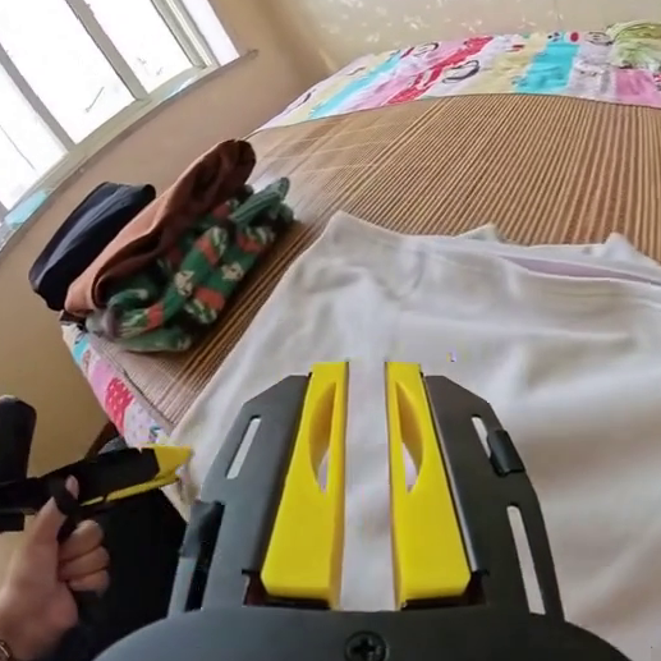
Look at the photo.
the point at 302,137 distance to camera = 92.8 cm
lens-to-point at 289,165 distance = 80.2 cm
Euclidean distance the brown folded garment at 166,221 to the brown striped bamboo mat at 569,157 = 57.0 cm
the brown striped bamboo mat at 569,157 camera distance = 42.4 cm
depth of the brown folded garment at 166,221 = 44.5 cm
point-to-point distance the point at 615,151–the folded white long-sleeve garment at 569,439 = 47.8 cm
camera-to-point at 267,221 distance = 53.3 cm
